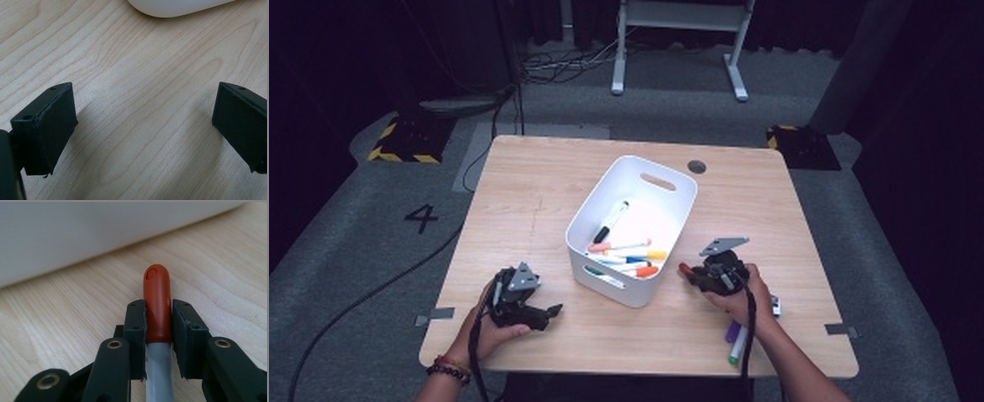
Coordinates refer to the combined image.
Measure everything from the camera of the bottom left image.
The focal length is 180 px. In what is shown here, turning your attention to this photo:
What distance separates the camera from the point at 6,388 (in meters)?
0.11

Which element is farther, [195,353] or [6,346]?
[6,346]

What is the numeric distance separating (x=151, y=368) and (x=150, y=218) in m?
0.09

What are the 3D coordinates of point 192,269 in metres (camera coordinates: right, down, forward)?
(0.043, -0.023, 0.129)

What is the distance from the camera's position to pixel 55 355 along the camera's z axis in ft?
0.38

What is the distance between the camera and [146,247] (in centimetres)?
13.8

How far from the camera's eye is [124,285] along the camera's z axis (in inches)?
5.06

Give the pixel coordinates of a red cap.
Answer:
[157, 291]

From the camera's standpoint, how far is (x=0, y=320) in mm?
125

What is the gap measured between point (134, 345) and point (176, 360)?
0.095 feet

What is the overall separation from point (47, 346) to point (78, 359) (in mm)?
22

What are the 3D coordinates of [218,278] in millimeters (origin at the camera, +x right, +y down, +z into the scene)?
(61, -17, 126)

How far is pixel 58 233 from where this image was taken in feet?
0.32

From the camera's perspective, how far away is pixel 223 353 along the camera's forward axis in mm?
60

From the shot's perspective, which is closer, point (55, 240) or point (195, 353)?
point (195, 353)

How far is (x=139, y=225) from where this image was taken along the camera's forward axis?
11.2 cm

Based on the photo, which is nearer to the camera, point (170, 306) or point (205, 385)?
point (205, 385)

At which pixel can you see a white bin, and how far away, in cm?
(70, 235), 10.1 cm

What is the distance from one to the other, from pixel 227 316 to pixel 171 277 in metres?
0.05
